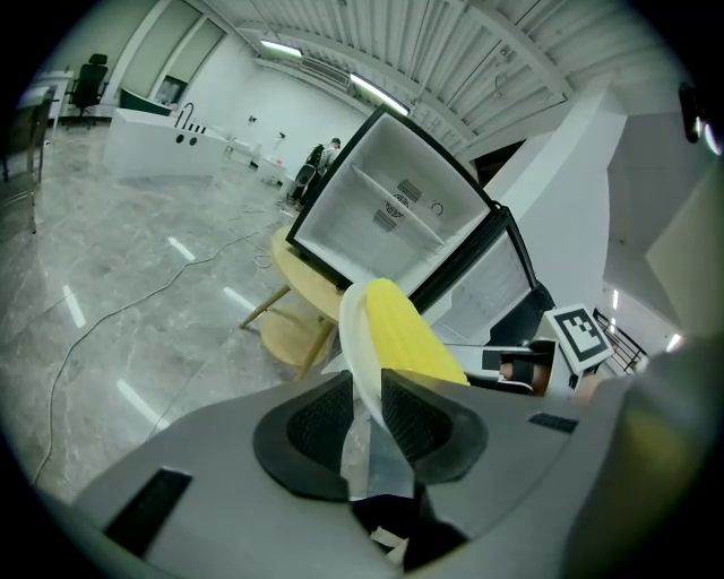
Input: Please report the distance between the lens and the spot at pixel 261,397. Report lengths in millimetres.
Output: 63 mm
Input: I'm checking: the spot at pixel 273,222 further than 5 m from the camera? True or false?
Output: false
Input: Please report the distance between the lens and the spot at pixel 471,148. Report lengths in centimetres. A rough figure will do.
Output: 197 cm
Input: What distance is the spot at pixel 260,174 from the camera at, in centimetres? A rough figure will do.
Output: 288 cm
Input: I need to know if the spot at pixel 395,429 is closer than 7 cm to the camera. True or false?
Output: false
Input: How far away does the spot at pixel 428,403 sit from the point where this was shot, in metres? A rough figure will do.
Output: 0.07 m
